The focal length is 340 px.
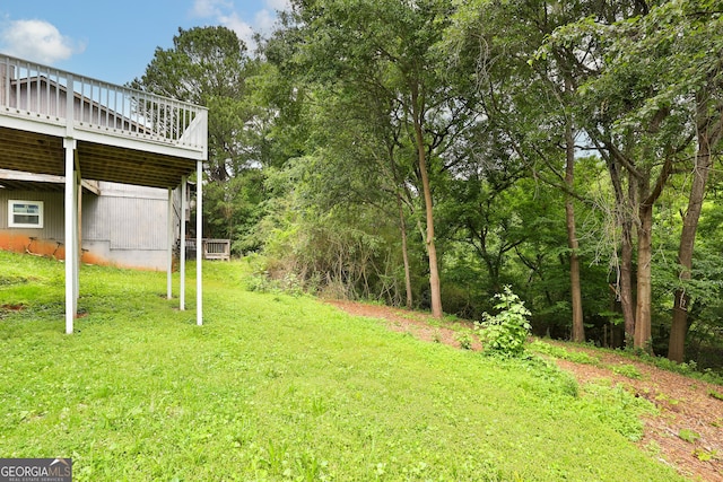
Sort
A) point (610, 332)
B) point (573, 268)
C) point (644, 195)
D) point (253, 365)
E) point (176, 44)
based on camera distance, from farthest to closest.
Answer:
1. point (176, 44)
2. point (610, 332)
3. point (573, 268)
4. point (644, 195)
5. point (253, 365)

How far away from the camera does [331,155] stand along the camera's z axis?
448 inches

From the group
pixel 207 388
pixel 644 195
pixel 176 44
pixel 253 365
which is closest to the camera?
pixel 207 388

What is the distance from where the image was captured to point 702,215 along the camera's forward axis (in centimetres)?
988

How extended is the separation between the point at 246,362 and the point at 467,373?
3.00 metres

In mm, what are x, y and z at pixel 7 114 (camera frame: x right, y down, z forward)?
(-4420, -1579, 4281)

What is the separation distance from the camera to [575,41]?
552 cm

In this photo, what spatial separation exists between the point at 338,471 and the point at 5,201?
51.2ft

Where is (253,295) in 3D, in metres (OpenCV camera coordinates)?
(-3.49, 1.75, 11.09)

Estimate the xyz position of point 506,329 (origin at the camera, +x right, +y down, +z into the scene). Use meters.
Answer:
(2.49, 1.51, 5.89)

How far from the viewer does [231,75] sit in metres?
24.9

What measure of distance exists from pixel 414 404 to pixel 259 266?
1175cm

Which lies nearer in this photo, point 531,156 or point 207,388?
point 207,388

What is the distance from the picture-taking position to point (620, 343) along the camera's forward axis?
11.0 metres

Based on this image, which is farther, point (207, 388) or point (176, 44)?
point (176, 44)

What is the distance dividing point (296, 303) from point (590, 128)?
834 cm

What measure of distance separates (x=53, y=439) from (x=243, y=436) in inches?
52.1

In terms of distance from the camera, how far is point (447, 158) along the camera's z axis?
11414 mm

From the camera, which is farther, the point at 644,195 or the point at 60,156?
the point at 644,195

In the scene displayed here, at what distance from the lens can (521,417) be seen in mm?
3596

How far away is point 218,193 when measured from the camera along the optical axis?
22422mm

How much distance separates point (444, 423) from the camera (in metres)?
3.23

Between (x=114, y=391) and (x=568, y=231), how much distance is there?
10411 millimetres
